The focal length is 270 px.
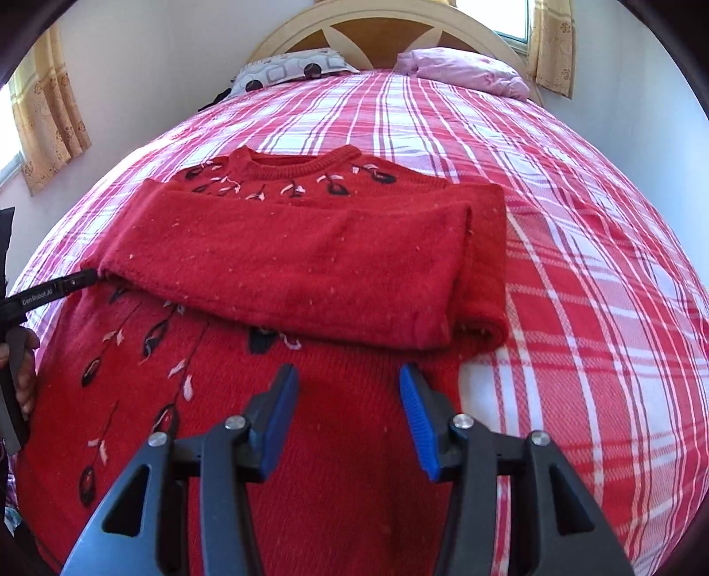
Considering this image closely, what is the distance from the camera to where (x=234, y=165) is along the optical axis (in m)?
0.28

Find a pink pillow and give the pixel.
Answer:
[465,71]

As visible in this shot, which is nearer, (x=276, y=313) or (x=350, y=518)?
(x=350, y=518)

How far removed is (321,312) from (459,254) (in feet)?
0.25

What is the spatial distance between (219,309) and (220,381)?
4.3 centimetres

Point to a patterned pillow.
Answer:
[292,66]

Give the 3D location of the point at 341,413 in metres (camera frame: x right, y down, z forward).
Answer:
(-0.002, 0.048, 0.110)

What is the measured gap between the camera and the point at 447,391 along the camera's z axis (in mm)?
110

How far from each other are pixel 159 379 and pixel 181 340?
29 mm

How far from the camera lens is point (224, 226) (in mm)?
196

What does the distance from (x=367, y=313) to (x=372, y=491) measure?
8.0 cm

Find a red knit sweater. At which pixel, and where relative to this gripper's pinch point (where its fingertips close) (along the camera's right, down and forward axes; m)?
[309, 265], offset (-0.022, -0.058, 0.025)

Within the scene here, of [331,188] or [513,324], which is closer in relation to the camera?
[513,324]

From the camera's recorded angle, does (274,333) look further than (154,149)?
No

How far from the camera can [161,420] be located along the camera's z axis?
11.2cm

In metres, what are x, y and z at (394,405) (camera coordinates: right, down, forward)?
(0.021, 0.044, 0.110)

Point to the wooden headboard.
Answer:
(390, 31)

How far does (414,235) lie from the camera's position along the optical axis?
0.15m

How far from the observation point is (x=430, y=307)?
118 mm

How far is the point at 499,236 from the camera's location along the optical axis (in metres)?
0.16

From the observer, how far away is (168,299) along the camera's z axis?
6.27 inches
